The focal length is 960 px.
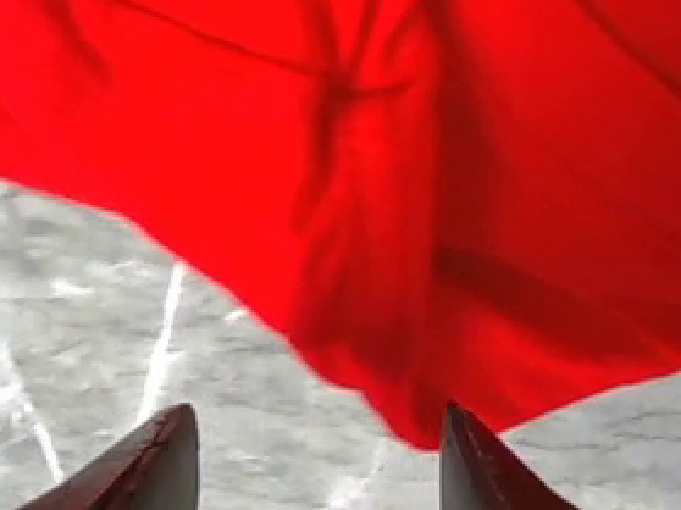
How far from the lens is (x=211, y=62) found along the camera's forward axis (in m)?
0.148

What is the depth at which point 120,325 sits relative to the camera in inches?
8.37

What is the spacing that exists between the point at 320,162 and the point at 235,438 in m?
0.096

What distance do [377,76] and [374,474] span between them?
4.11 inches

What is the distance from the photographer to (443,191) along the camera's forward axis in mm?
150

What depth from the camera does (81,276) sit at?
207mm

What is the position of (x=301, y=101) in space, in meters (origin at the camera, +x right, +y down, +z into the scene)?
(-0.006, -0.023, 0.145)

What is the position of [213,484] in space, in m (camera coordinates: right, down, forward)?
(-0.032, 0.057, 0.236)

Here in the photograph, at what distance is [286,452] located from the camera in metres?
0.220

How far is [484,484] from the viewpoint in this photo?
4.19 inches

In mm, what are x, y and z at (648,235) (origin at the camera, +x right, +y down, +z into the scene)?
(45, -3, 141)

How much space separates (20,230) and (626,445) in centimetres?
13.3

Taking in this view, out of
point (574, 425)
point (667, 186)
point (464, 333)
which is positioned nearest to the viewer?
point (667, 186)

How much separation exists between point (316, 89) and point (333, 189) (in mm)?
16

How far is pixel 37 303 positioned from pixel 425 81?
11.6 cm

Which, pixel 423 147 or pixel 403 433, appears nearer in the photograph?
pixel 423 147

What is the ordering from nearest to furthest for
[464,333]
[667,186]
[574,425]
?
[667,186], [464,333], [574,425]

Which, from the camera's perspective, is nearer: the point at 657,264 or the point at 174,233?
the point at 657,264

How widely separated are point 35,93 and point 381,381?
0.244ft

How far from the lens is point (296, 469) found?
222 millimetres

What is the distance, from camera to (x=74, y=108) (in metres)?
0.156

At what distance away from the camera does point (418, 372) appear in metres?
0.164
